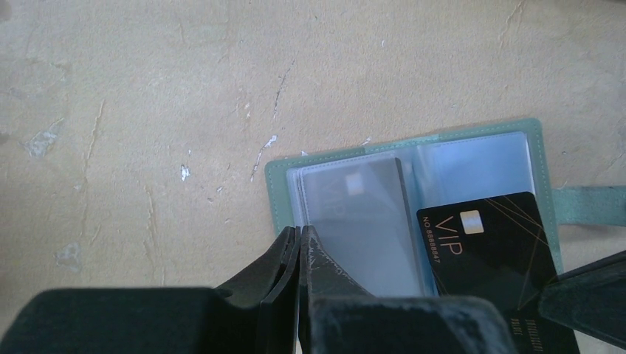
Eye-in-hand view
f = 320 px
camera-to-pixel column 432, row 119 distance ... 7.3 inches.
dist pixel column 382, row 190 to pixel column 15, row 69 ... 8.9 inches.
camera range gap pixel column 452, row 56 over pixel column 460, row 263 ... 1.3 inches.
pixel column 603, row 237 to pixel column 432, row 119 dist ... 4.8 inches.
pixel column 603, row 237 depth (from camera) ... 7.3 inches.
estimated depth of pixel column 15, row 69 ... 7.3 inches.
